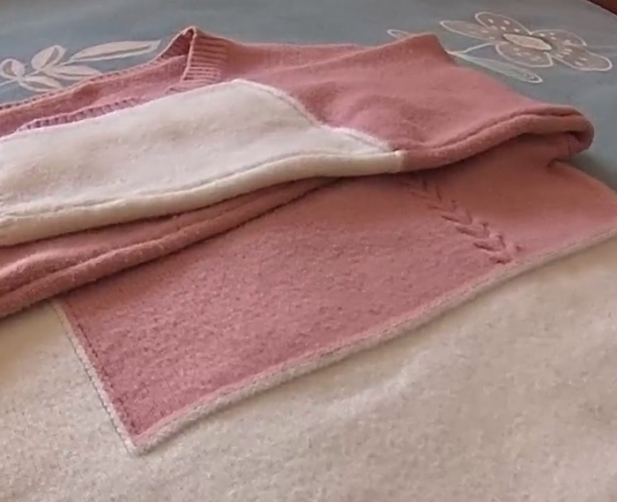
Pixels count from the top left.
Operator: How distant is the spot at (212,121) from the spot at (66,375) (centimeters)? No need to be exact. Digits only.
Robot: 16
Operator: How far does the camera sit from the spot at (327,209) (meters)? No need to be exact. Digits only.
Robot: 0.28
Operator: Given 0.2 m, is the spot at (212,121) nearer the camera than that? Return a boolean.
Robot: false
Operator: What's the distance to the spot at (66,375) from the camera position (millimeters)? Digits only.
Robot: 194
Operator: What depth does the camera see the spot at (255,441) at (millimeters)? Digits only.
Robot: 181
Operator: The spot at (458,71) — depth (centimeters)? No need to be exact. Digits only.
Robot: 43
